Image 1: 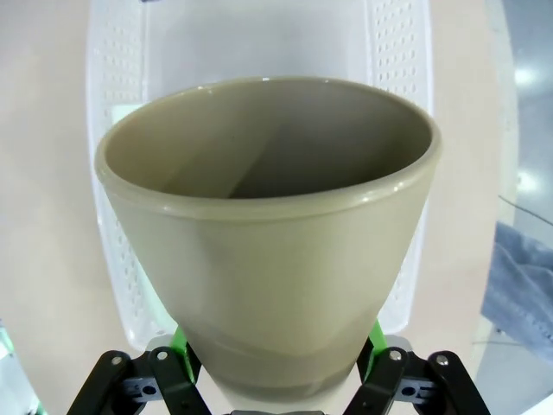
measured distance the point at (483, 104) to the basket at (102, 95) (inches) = 13.3
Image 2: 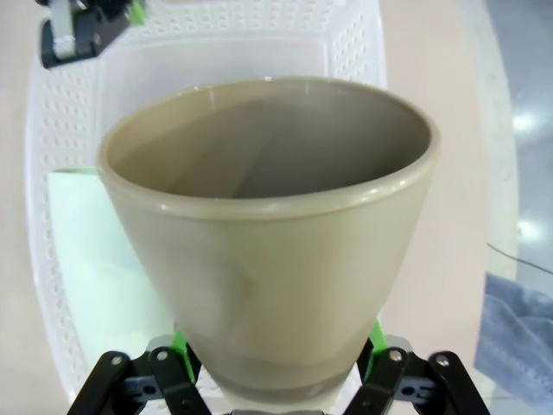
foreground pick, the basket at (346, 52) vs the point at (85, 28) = point at (85, 28)
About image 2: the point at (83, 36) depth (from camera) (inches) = 3.6
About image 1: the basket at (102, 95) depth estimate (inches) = 6.3
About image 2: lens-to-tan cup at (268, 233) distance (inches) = 2.1
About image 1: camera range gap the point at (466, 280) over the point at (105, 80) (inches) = 5.6
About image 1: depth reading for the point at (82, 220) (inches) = 9.8
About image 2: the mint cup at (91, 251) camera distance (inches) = 5.5
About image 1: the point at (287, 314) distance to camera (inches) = 2.7
